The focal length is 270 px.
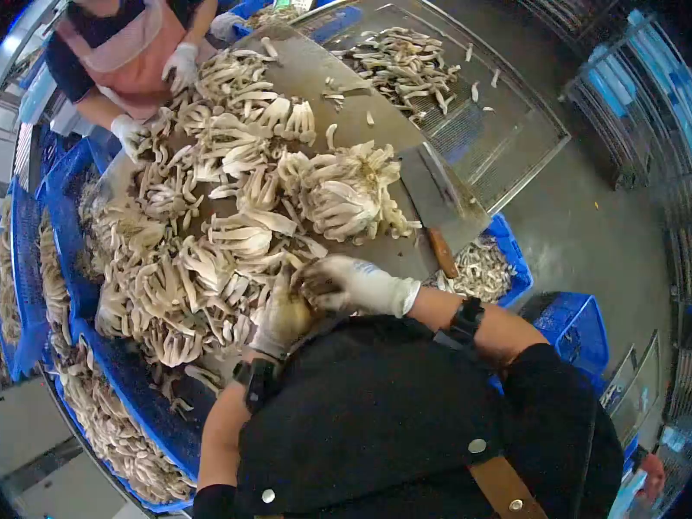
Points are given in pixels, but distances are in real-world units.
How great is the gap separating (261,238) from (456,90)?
2.440ft

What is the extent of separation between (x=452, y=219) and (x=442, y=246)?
6.5 centimetres

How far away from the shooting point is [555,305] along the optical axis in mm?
1243

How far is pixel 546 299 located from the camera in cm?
128.3

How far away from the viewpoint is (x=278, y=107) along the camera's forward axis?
0.547 meters

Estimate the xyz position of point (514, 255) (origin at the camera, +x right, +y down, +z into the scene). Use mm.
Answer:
(812, -23, 1094)

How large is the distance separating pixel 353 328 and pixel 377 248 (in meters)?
0.212

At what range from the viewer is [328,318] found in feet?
1.417

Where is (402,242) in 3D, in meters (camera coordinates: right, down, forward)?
(0.120, -0.036, 0.557)

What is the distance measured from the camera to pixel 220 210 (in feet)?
1.835

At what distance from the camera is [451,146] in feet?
2.319

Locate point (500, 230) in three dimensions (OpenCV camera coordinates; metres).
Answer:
(0.741, -0.145, 1.117)

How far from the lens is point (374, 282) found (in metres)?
0.359

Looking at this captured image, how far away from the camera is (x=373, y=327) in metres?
0.382

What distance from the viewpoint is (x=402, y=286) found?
0.366 metres
